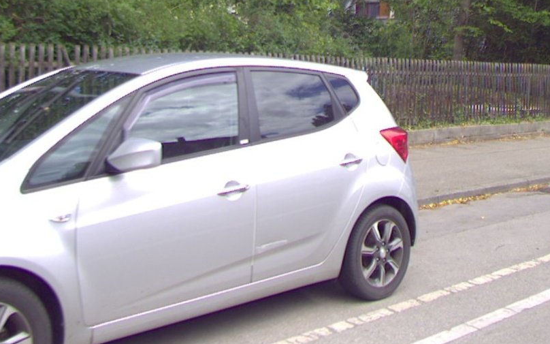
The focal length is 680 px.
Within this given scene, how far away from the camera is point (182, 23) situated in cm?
955

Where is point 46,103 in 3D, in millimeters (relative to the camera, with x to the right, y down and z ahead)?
(-1196, -349, 3554)

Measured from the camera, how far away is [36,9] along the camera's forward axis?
321 inches

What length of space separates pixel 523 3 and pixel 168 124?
50.5 feet

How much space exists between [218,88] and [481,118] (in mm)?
9875

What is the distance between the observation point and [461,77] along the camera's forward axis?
40.9 feet

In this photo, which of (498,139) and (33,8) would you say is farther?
(498,139)

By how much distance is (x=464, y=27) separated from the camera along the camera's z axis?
1947 centimetres

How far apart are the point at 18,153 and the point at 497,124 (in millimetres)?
11418

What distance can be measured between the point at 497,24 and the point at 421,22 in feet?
7.62

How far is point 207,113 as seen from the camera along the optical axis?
14.0 ft

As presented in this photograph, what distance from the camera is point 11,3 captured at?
818cm

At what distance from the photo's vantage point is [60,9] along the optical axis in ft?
26.5

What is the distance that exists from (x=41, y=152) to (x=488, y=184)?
21.7 feet

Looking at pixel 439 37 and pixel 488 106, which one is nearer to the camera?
pixel 488 106

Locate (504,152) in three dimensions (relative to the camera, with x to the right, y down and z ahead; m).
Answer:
(3.76, -0.31, 11.08)

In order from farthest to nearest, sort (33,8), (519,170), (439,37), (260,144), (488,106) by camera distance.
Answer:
(439,37) → (488,106) → (519,170) → (33,8) → (260,144)

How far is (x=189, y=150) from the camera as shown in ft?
13.4

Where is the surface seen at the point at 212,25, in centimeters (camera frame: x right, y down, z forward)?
(-87, -196, 926)

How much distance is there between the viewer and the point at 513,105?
1361cm

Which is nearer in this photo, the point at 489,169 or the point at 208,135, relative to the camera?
the point at 208,135

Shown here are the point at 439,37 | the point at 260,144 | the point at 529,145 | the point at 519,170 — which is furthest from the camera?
the point at 439,37

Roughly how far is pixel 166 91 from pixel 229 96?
1.82ft
